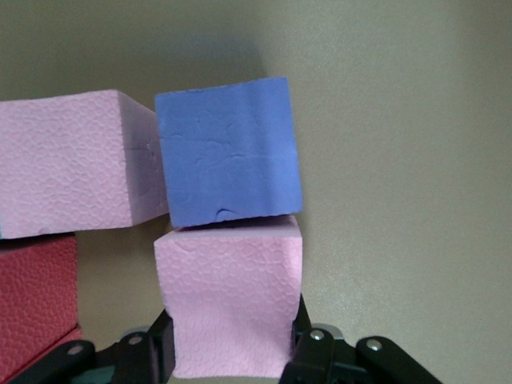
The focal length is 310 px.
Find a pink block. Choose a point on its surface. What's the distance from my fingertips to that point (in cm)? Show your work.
Where the fingertips would meet: pixel (237, 305), depth ≈ 16.4 cm
Pink block: pixel (230, 278), depth ≈ 12.6 cm
Forward = object depth − fingertip depth = 12.6 − 16.4 = -3.8 cm
Right of the fingertips ≈ -0.1 cm
Down from the fingertips ≈ -2.5 cm
Total distance = √(forward² + right² + down²) = √((-3.8)² + (-0.1)² + (-2.5)²) = 4.5 cm
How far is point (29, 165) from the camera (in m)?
0.132
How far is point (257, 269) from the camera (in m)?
0.125
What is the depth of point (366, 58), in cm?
18.8
